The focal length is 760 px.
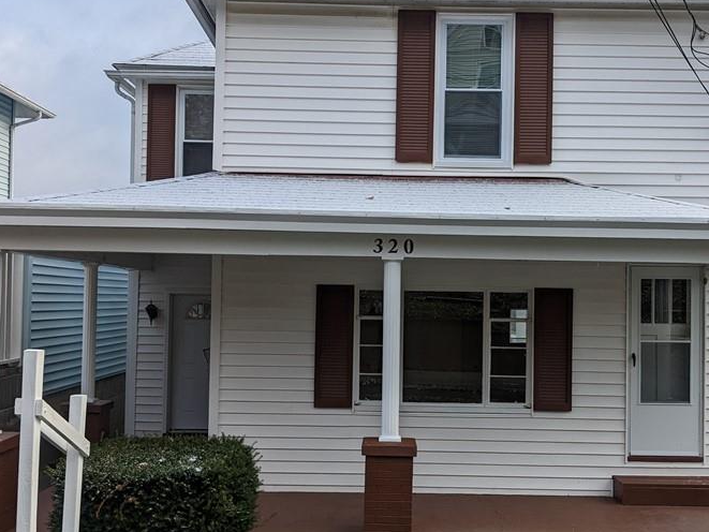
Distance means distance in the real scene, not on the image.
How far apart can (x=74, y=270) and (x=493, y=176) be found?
7714 mm

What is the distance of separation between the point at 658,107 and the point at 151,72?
686 centimetres

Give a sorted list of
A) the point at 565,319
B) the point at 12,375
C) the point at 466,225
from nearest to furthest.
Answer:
the point at 466,225
the point at 565,319
the point at 12,375

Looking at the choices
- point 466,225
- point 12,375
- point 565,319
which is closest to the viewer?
point 466,225

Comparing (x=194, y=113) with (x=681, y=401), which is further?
(x=194, y=113)

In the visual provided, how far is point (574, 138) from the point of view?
8560mm

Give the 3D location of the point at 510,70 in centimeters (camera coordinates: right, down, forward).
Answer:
(178, -224, 861)

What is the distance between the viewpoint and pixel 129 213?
21.7 feet

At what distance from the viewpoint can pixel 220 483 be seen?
5745 mm

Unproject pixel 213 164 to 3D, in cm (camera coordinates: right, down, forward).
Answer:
(-159, -115, 870)

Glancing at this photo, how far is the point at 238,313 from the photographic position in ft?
27.9

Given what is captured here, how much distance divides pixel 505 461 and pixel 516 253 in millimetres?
2758

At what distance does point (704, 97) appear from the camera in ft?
27.6

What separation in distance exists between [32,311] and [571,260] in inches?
322

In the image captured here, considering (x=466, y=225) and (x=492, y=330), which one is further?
(x=492, y=330)

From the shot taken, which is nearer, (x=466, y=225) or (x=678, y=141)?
(x=466, y=225)

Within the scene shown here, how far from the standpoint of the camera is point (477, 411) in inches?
326

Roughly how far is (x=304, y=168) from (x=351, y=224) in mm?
2292

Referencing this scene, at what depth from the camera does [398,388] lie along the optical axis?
6.67 metres

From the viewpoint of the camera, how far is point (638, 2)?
837 centimetres

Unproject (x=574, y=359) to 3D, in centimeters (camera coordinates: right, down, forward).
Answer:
(244, 104, 825)

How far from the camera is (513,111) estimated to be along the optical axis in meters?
8.56

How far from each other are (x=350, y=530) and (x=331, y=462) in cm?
147
